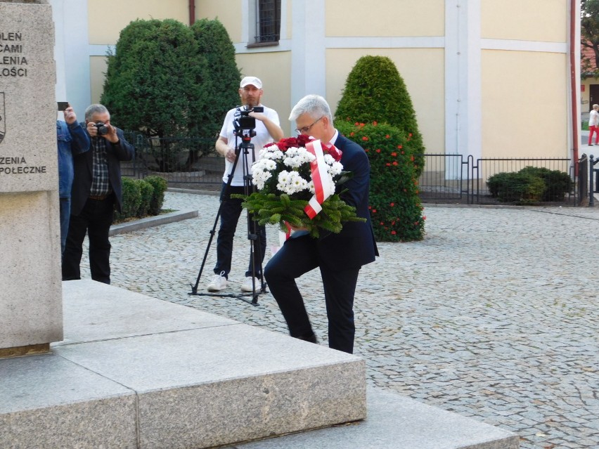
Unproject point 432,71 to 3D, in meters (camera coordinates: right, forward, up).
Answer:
(2.99, 20.38, 3.44)

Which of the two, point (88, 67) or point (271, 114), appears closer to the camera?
point (271, 114)

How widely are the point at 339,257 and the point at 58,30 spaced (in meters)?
16.8

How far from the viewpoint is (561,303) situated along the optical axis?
27.2ft

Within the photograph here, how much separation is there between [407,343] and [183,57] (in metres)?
14.2

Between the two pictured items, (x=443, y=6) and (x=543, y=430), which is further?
(x=443, y=6)

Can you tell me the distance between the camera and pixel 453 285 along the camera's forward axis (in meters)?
9.12

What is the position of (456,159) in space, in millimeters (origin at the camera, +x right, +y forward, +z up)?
(3460, 19984, 1424)

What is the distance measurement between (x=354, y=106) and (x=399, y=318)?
11.9m

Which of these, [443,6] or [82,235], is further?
[443,6]

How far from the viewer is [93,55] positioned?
21516 millimetres

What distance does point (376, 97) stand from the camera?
62.2ft

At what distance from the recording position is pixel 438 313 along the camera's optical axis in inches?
305

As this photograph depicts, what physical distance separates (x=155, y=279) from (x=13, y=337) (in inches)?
184

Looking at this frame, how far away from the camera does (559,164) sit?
69.6 ft

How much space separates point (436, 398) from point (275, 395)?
1.55m

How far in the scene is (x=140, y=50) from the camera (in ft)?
64.2

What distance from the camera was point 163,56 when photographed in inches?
772

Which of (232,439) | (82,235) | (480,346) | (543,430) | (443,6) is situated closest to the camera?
(232,439)

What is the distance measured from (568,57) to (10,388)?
66.1ft

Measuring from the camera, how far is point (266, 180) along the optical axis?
17.0 feet

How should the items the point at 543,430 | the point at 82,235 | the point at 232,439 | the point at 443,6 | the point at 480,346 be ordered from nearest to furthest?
1. the point at 232,439
2. the point at 543,430
3. the point at 480,346
4. the point at 82,235
5. the point at 443,6

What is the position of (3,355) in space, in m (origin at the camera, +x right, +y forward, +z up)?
(-1.49, 4.57, -0.66)
